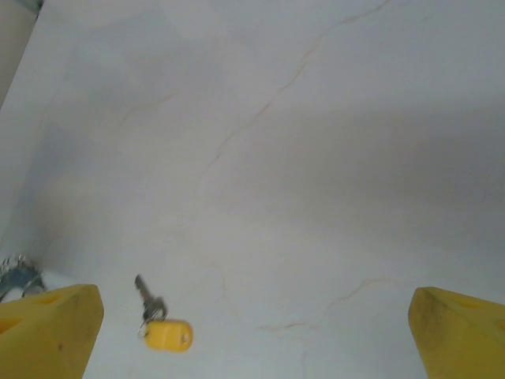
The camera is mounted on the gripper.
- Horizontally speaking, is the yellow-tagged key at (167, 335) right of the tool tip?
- No.
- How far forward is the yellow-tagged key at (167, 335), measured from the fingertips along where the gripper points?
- About 0.10 m.
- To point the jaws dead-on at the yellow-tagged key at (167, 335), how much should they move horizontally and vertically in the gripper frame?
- Left: 0.07 m / down: 0.15 m.
